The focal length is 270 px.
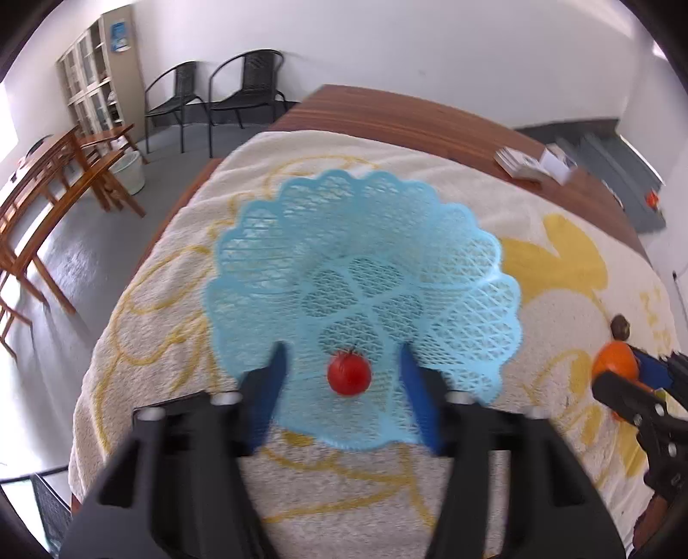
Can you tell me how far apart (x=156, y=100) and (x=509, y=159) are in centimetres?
313.4

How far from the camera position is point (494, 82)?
1158 millimetres

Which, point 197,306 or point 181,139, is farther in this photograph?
point 181,139

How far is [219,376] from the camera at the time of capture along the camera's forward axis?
0.171 m

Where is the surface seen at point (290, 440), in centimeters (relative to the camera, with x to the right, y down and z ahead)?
(-3.3, 10.4, 15.1)

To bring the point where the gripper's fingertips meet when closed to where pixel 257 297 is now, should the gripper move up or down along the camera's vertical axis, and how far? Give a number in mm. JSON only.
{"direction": "up", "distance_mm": 24}

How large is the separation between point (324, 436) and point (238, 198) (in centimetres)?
25.8

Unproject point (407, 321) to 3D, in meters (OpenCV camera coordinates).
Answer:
(0.052, 0.030, 0.201)

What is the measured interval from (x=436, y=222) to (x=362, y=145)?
8.35 inches

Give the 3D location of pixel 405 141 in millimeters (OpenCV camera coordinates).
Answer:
(106, -233, 386)

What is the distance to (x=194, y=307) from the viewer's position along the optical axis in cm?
19.9

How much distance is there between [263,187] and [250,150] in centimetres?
9.5

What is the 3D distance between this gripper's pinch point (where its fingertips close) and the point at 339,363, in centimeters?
3.2

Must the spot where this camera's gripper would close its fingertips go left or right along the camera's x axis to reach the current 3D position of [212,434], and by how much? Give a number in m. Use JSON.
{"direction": "left", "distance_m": 0.035}

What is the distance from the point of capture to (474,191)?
31.3 centimetres

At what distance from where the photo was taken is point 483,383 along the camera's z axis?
129 mm

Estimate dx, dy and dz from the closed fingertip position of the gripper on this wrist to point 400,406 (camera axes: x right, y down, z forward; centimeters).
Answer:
(3.6, 4.1, 1.6)

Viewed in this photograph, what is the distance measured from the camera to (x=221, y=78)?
1.558 m

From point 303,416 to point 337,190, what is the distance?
18.3 centimetres

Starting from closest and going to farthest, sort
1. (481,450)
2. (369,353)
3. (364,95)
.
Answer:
(481,450) → (369,353) → (364,95)

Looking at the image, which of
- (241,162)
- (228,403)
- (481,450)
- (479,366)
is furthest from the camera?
(241,162)

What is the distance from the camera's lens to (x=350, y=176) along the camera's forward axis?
22.4 cm

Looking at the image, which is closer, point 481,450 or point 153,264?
point 481,450

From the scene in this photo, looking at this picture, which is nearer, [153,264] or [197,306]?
[197,306]

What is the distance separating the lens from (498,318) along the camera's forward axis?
157mm

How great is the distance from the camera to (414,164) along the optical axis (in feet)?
1.086

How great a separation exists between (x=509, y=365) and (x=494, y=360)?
72 millimetres
